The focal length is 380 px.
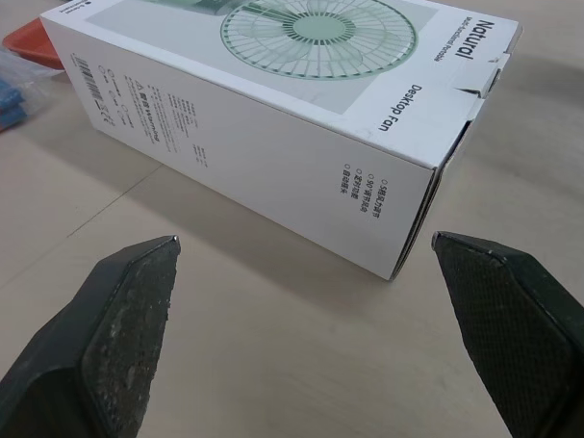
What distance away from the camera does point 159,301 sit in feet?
0.281

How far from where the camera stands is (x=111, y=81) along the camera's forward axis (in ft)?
0.724

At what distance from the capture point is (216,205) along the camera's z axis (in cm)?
24.1

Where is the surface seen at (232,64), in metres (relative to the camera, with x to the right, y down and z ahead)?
(-0.028, -0.073, 0.179)

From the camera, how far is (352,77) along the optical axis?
0.173m

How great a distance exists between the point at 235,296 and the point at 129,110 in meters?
0.132

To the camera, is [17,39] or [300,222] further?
[17,39]

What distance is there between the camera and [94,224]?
23.7cm

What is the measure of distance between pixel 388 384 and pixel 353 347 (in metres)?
0.022

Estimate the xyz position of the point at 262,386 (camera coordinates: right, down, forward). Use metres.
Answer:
(-0.013, 0.075, 0.169)

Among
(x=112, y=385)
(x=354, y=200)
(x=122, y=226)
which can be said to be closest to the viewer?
(x=112, y=385)

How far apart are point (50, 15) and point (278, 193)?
16.8cm

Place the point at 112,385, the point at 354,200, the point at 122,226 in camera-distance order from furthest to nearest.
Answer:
the point at 122,226 → the point at 354,200 → the point at 112,385

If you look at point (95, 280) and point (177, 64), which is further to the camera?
point (177, 64)

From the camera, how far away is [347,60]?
0.600 feet

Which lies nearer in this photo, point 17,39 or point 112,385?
point 112,385

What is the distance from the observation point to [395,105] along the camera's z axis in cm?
16.0

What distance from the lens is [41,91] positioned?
0.305 metres

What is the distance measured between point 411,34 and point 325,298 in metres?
0.148

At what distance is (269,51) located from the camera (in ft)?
0.614

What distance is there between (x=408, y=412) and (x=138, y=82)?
0.693 feet

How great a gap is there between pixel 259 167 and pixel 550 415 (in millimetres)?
158

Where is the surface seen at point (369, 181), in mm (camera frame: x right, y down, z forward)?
(33, -16, 159)
